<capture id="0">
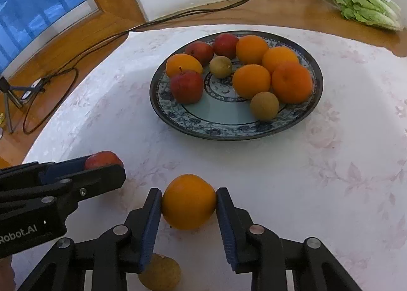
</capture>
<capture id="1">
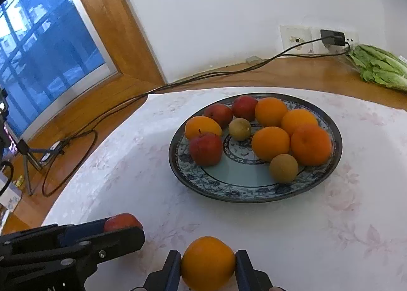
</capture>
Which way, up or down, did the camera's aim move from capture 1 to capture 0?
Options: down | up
down

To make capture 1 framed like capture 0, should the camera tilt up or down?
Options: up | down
down

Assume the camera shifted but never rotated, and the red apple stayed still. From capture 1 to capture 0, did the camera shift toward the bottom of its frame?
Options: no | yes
yes

